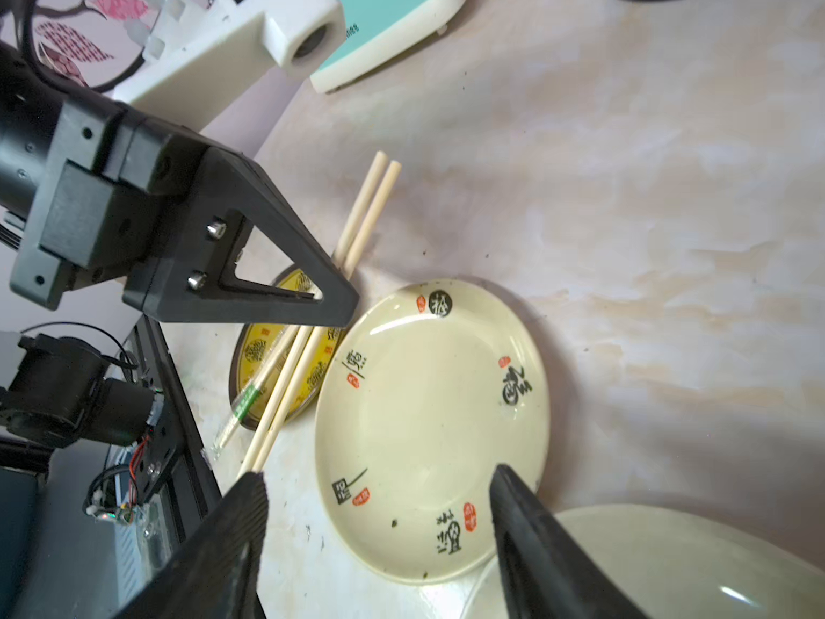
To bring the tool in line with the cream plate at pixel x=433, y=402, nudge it right.
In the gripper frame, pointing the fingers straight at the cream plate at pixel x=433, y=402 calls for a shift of 0.033 m right and 0.066 m down.
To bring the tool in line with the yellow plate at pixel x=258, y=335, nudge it left.
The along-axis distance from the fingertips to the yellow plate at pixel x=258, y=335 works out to 0.244 m.
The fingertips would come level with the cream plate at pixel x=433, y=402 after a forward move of 0.100 m.
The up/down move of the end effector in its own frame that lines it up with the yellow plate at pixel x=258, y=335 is 0.120 m down.
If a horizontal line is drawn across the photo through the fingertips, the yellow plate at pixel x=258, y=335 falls above it.
